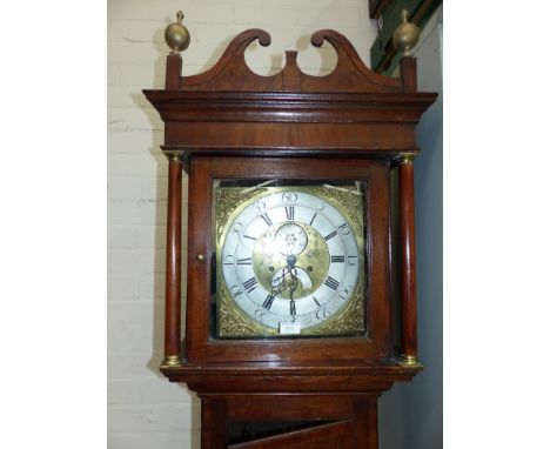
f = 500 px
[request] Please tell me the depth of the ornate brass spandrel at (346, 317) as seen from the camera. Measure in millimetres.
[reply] It's roughly 1041 millimetres from the lens.
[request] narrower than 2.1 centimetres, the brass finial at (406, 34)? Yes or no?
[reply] no
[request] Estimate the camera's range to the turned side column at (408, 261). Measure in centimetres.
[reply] The depth is 101.1 centimetres.
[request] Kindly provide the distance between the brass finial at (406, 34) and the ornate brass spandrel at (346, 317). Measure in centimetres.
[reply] ~59.1 centimetres
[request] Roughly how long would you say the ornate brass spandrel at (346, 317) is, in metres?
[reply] Approximately 0.131 metres.
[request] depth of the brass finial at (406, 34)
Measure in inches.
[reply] Roughly 39.9 inches.
